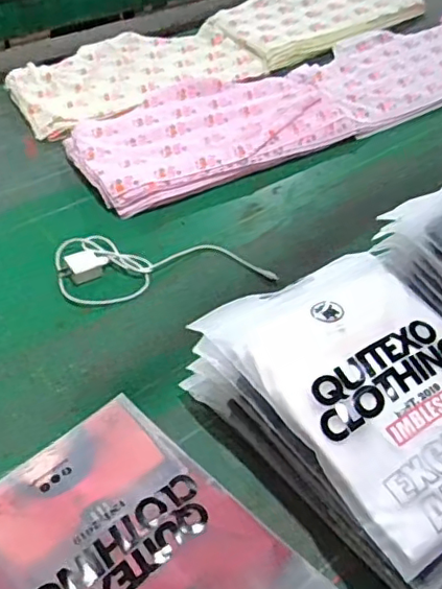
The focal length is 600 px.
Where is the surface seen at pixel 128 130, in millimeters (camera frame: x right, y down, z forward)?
(-158, -281, 1095)

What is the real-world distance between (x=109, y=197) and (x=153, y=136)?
169 millimetres

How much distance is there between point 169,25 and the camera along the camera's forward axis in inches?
58.04

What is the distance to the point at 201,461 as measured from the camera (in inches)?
27.23

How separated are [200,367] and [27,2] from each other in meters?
1.572

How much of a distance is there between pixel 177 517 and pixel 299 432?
158mm

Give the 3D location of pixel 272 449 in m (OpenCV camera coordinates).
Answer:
(0.055, 0.168, 0.638)

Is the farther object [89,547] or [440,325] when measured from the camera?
[440,325]

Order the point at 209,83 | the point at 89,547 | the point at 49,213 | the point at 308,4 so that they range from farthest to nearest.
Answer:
the point at 308,4, the point at 209,83, the point at 49,213, the point at 89,547

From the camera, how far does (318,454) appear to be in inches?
21.81

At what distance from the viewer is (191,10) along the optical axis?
5.009 ft

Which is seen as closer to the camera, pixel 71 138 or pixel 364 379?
pixel 364 379

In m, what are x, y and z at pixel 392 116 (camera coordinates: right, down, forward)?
(0.342, -0.352, 1.220)

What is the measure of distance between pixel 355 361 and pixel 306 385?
0.195 feet

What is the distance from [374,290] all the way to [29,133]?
2.461 feet

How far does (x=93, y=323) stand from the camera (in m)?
0.833

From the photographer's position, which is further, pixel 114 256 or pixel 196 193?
pixel 196 193

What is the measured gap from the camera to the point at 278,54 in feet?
4.355

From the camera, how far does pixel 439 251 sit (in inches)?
27.49

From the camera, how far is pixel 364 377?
1.953 feet

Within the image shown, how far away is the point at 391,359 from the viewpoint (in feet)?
1.989

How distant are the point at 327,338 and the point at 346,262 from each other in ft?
0.460

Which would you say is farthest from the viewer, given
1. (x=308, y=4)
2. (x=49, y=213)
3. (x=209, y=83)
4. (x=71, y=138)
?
(x=308, y=4)
